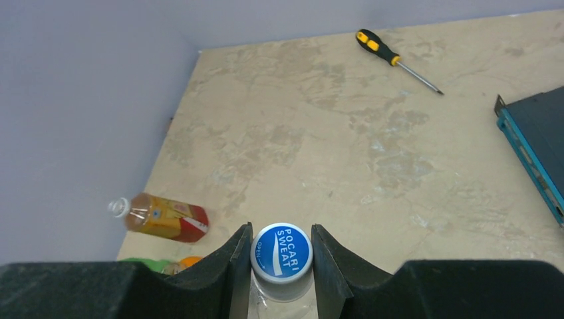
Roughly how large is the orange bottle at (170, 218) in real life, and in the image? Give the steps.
True span ≈ 17.8 cm
Edges: (108, 205), (207, 227)
Apparent span = sqrt((207 - 108)^2 + (227 - 205)^2) = 101 px
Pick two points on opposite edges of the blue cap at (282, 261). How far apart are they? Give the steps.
True span ≈ 2.8 cm
Edges: (282, 222), (282, 283)
Apparent span = 283 - 222 = 61 px
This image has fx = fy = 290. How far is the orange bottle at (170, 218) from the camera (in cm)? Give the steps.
Depth = focal length * true span / apparent span = 290 * 17.8 / 101 = 51.1 cm
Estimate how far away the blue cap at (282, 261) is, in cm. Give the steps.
Depth = focal length * true span / apparent span = 290 * 2.8 / 61 = 13.3 cm
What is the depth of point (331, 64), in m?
0.57
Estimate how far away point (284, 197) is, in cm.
51.7
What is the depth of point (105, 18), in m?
0.61
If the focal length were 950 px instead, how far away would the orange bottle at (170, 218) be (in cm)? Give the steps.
Depth = focal length * true span / apparent span = 950 * 17.8 / 101 = 167.4 cm
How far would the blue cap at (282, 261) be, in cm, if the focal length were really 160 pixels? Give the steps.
Depth = focal length * true span / apparent span = 160 * 2.8 / 61 = 7.3 cm
